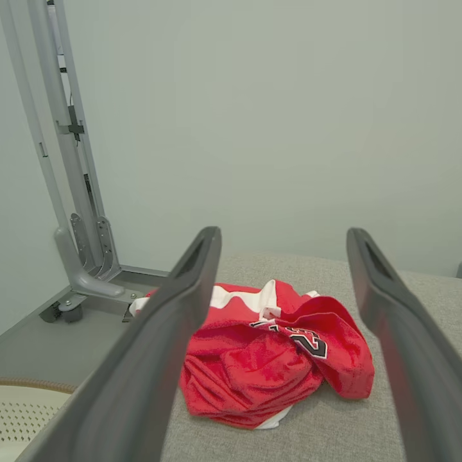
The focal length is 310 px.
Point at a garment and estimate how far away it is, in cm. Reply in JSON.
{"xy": [277, 342], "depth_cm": 26.2}
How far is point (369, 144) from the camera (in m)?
0.68
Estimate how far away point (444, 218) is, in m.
0.70
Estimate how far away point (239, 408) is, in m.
0.23
